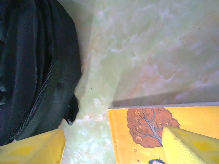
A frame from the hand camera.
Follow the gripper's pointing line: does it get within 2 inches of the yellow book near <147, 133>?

no

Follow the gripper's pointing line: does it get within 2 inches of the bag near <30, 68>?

no

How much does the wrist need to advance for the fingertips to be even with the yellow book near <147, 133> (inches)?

around 2.2 inches

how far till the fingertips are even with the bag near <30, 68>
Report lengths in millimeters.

around 106 millimeters

